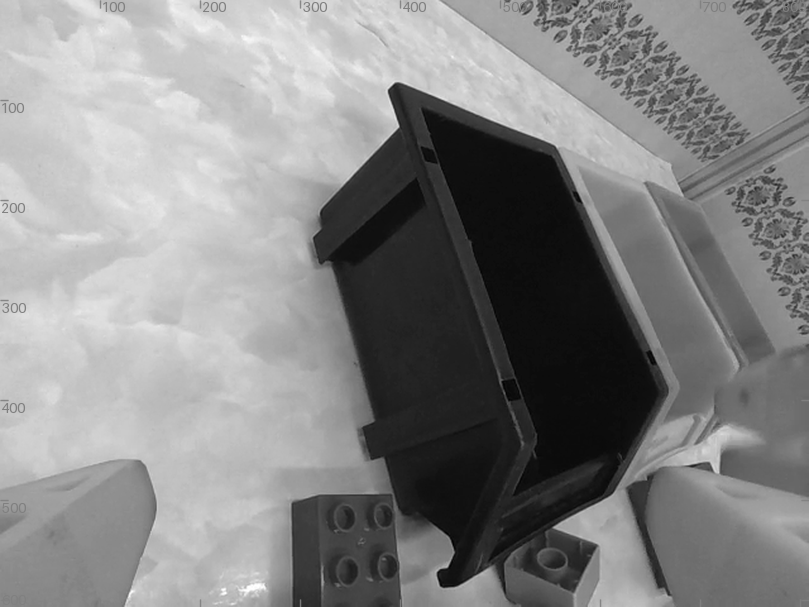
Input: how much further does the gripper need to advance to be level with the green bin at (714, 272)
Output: approx. 12.4 inches
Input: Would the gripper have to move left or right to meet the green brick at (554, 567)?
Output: right
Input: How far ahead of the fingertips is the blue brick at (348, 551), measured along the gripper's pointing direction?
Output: approx. 1.7 inches
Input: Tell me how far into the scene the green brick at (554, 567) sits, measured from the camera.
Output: approx. 8.6 inches
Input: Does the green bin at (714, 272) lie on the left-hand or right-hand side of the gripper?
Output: right
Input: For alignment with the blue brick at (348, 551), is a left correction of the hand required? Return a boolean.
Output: true
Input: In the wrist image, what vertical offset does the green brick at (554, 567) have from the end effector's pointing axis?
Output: 5.0 inches down
